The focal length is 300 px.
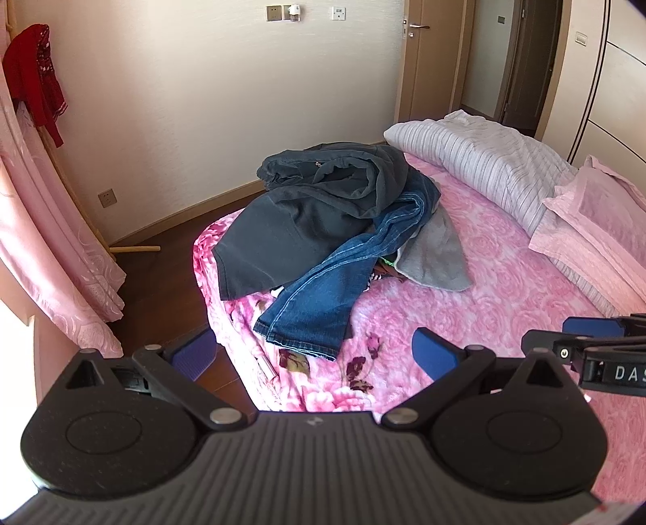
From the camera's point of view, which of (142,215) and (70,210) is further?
(142,215)

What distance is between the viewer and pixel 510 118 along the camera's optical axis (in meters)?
2.578

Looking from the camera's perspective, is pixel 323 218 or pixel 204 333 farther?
pixel 323 218

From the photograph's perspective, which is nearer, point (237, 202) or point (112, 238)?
point (112, 238)

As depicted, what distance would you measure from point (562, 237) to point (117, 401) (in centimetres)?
93.5

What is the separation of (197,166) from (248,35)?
73.1cm

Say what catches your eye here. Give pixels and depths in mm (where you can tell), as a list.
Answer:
- pink floral bed [485, 283]: 674 mm
- red garment [36, 77]
- light grey garment [436, 255]: 706 mm

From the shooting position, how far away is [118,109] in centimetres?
102.2

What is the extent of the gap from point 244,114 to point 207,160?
313mm

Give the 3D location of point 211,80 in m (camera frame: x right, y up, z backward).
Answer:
(-0.486, 0.833, -1.202)

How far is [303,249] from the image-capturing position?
504 millimetres

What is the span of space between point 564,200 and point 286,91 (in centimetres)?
140.1

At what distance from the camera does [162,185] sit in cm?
140.8

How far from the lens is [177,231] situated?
1.579 m

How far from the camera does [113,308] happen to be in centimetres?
104.9

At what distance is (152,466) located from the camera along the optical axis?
0.133 feet

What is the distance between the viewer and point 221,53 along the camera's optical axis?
1130 millimetres

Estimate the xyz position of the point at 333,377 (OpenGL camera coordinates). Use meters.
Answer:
(0.033, -0.214, -0.510)
